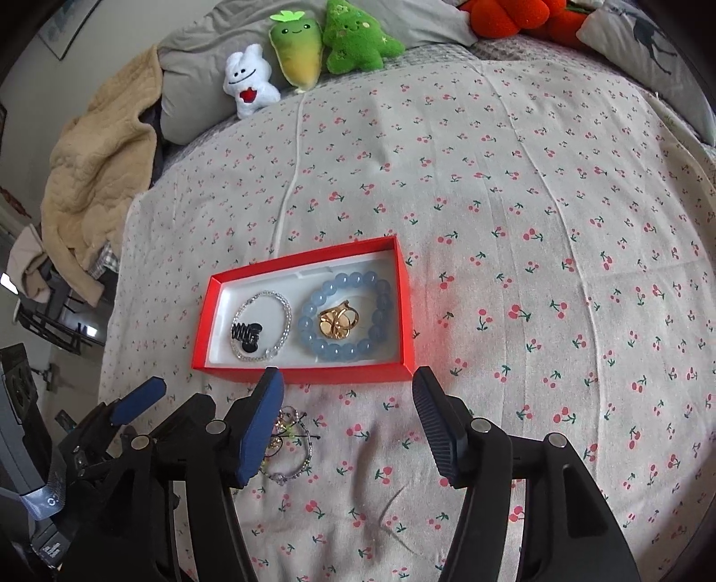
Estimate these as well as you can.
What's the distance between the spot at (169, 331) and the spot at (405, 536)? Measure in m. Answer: About 0.361 m.
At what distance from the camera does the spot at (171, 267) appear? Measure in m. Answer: About 0.390 m.
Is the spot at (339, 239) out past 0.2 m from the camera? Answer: Yes.
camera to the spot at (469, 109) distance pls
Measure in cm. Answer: About 27.0 cm.
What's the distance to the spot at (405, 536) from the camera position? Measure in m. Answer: About 0.137 m.
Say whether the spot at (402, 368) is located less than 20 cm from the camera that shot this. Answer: Yes.
